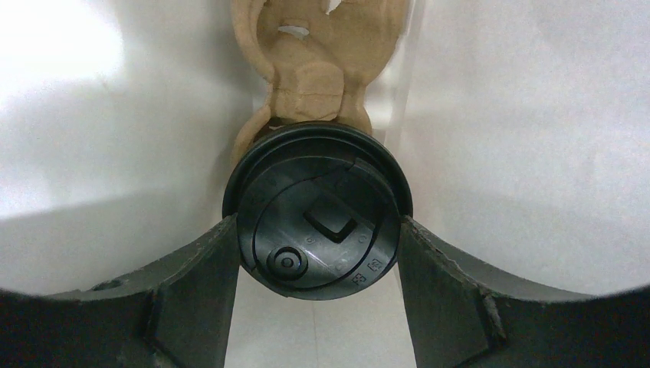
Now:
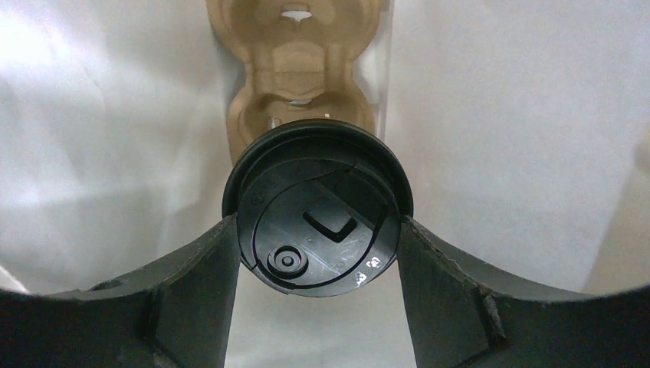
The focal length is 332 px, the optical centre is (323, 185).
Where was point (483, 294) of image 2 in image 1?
on the gripper
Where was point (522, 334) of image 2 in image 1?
on the gripper
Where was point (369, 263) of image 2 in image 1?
moved
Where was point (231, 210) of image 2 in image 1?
on the gripper
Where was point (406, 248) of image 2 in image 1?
on the gripper
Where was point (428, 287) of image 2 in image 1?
on the gripper
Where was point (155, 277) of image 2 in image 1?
on the gripper
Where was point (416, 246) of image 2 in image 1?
on the gripper
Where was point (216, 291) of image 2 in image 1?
on the gripper
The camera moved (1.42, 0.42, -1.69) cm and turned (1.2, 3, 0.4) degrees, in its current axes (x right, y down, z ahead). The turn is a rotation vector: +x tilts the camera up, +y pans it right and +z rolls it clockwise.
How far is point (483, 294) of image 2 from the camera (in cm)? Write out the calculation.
Same point in image 1: it moves with the camera, so can't triangulate
Depth: about 6.6 cm
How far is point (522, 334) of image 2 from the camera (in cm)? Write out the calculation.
Same point in image 1: it moves with the camera, so can't triangulate
Depth: about 5.4 cm
